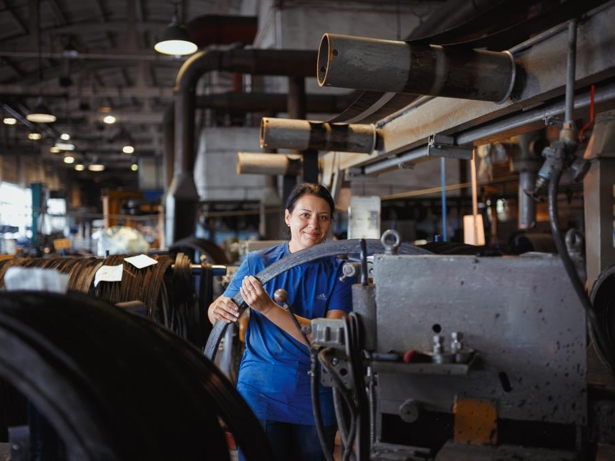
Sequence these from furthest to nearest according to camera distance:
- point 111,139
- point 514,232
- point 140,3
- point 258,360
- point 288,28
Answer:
point 111,139 → point 140,3 → point 288,28 → point 514,232 → point 258,360

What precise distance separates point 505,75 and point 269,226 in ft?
27.8

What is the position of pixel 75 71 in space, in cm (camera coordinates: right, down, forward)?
(-587, -402, 1430)

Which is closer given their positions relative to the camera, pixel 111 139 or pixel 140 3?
pixel 140 3

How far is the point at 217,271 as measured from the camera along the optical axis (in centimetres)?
375

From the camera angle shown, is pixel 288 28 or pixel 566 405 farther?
pixel 288 28

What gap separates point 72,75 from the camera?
16.5m

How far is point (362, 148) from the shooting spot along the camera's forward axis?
10.2 feet

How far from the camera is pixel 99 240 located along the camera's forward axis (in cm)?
749

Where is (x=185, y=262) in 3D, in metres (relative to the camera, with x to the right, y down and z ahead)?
(-0.80, 0.21, 3.74)

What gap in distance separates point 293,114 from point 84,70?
9.20 metres

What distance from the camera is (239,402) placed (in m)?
1.40

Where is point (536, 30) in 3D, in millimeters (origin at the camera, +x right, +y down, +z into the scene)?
(662, -580, 1658)

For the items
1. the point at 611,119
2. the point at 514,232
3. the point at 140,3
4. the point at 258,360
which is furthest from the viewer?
the point at 140,3

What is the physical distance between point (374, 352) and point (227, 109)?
8.89 m

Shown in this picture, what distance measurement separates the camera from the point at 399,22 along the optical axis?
369 inches

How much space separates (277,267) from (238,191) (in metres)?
11.4

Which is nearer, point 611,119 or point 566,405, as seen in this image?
point 566,405

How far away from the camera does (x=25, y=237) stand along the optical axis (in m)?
13.2

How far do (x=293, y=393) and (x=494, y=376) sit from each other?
84cm

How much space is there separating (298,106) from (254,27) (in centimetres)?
449

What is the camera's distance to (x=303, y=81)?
7.68m

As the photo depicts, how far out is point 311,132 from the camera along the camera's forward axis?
296 centimetres
